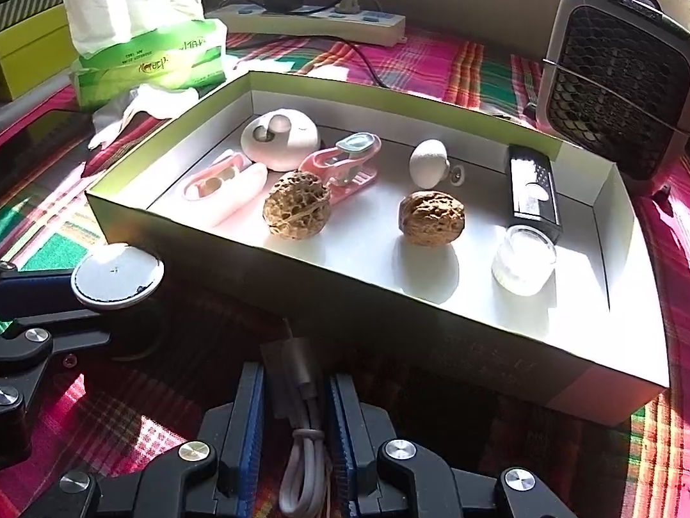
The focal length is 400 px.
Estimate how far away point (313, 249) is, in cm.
17.4
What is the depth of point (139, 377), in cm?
14.0
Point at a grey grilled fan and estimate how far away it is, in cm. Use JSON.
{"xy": [598, 79], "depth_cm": 17.4}
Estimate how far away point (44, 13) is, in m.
0.36
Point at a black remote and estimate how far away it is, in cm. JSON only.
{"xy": [530, 177], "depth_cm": 17.1}
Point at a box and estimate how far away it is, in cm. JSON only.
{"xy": [505, 342], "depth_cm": 10.4}
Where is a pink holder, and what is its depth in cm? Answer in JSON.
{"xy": [342, 168], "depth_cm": 18.2}
